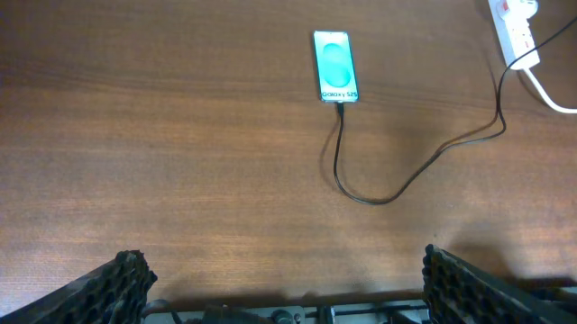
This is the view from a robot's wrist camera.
Determine whether pixel x=253, y=307 is located at a distance greater than 70 centimeters from the camera. No.
Where along the depth axis is pixel x=453, y=129, counting from the camera (centimetres)? Digits only. 54.7
Depth to pixel x=144, y=139, please. [centimetres] Digits only. 44.2
Pixel x=66, y=47 is how far from the camera (centimetres)? Digits only. 46.1
Distance, pixel x=311, y=68 to pixel x=453, y=129 (centimetres)? Digits only. 28.9
How far does pixel x=388, y=147 lie from the point of view of this shot (centimetres)? Digits only. 51.1
